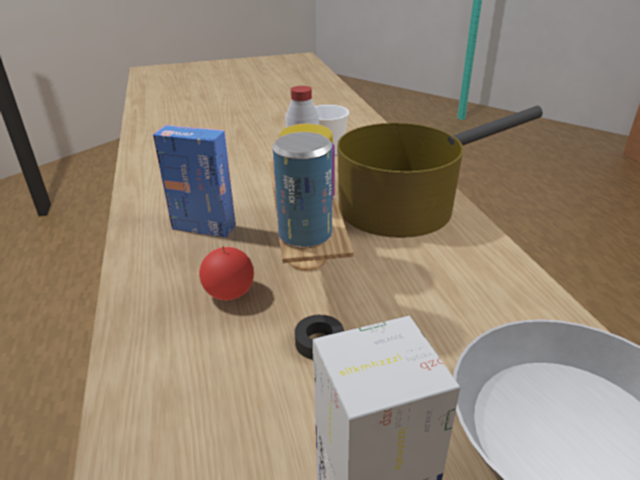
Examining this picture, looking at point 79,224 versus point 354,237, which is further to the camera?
point 79,224

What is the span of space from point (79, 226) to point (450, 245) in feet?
7.34

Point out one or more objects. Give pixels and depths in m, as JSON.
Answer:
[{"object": "can", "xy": [303, 188], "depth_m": 0.566}]

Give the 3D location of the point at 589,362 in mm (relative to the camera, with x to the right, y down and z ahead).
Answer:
(299, 136, 575)

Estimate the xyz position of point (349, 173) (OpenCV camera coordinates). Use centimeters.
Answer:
(4.5, -10.2, 80.0)

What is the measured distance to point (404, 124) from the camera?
0.91 metres

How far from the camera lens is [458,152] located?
841 mm

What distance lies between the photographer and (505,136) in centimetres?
342.8

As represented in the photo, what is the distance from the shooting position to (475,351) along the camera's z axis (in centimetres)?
55.9

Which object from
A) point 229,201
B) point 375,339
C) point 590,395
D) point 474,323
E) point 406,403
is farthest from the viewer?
point 229,201

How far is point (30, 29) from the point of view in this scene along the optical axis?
2860mm

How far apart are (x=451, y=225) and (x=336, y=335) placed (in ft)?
1.75

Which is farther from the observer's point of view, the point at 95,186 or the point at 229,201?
the point at 95,186

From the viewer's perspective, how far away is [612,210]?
2607mm

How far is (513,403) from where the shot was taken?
0.54 m

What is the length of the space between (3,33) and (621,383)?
323.9 centimetres

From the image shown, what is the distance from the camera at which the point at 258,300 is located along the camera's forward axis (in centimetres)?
69.3

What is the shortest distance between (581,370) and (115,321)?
1.837 feet
